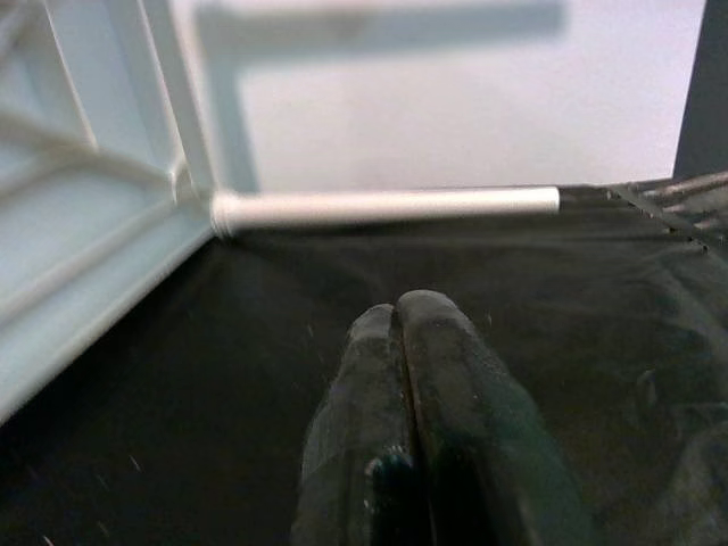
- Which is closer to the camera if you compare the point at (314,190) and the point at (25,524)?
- the point at (25,524)
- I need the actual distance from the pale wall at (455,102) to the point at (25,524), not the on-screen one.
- 53.8 cm
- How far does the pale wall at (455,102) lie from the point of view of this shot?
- 55.7 cm
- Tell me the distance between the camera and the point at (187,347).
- 32.6 cm
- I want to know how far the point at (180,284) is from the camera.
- 40.6 cm
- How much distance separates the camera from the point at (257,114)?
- 58.3 cm
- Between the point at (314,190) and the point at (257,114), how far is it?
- 11.8 cm
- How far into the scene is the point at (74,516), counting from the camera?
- 20.4 cm
